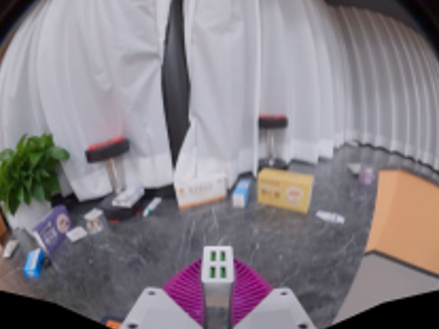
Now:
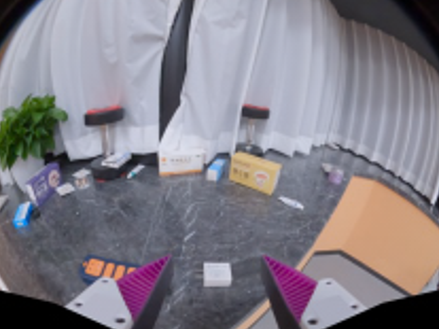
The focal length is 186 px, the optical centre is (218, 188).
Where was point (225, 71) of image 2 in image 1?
[233, 80]
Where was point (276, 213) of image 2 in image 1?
[318, 233]
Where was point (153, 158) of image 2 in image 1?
[169, 190]
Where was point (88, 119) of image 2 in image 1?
[90, 156]
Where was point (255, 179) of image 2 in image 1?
[287, 197]
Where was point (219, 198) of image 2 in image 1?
[251, 227]
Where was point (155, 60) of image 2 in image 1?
[154, 80]
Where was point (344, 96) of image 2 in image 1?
[352, 89]
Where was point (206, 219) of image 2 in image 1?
[241, 256]
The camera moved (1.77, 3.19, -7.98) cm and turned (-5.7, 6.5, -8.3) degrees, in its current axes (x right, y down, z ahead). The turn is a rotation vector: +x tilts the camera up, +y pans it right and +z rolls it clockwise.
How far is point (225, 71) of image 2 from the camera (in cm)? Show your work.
In image 1: (233, 80)
Lens distortion: too large to triangulate
Depth by eye ~ 59.6 cm
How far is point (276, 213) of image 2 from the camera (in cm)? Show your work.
In image 1: (318, 233)
Lens distortion: too large to triangulate
Depth by eye ~ 55.3 cm
